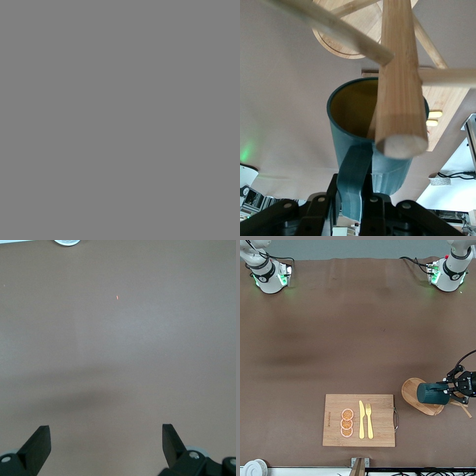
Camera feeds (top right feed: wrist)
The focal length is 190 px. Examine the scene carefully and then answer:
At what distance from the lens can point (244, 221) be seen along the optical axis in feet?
0.322

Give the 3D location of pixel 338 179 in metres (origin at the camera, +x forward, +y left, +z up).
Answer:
(0.122, 0.012, -0.040)

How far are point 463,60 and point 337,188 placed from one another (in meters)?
0.368

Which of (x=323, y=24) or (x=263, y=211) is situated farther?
(x=263, y=211)

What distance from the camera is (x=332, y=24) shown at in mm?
86

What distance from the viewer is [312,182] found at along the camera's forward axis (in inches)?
44.98

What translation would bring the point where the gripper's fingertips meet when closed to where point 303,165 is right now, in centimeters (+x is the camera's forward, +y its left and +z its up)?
(76.7, 26.1, -16.7)

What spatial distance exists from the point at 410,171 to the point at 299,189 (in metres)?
0.822

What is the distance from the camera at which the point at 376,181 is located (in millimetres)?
155

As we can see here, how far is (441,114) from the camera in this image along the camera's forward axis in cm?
47.8

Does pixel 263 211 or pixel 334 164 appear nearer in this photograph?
pixel 263 211

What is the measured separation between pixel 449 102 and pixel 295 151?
623mm

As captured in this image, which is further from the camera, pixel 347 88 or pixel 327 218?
pixel 347 88

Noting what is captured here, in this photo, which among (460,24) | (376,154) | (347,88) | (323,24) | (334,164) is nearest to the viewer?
(323,24)

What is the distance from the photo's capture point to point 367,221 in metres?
0.089

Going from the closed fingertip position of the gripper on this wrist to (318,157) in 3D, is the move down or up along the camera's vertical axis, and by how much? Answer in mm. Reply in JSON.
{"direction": "down", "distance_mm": 105}

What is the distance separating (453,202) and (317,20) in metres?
1.461

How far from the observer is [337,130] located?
139 millimetres

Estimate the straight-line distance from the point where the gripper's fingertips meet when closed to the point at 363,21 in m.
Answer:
0.277

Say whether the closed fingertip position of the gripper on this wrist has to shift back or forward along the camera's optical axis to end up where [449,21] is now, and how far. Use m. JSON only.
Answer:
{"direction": "forward", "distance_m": 0.152}

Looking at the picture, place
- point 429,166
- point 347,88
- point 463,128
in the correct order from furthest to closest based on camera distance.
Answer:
point 429,166 > point 463,128 > point 347,88

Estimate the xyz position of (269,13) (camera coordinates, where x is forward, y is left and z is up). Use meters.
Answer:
(0.337, 0.154, 0.183)

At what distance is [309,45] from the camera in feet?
1.251

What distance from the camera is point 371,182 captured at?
14.1 cm

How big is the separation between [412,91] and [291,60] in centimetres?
36.9

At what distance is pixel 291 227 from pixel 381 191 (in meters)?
0.083

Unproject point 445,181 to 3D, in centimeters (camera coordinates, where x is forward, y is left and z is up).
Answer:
(83.8, -39.5, -28.7)
